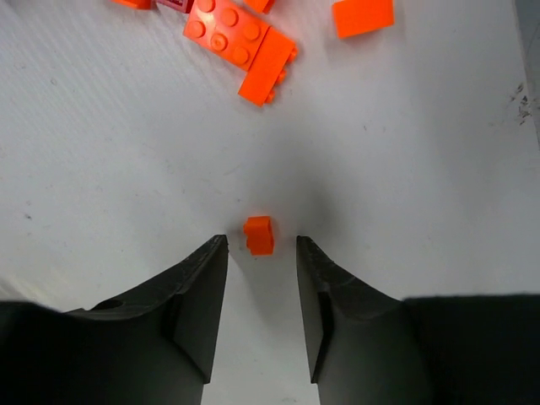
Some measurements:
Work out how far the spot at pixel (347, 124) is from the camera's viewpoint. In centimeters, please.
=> roughly 12.2 cm
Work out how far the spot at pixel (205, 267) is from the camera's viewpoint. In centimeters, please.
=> roughly 10.6 cm
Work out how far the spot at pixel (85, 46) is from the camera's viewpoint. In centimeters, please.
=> roughly 12.0 cm
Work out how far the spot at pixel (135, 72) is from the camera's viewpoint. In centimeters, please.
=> roughly 12.2 cm
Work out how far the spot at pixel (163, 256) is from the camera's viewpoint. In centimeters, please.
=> roughly 16.5 cm
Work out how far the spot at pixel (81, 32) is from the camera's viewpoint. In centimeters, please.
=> roughly 11.7 cm
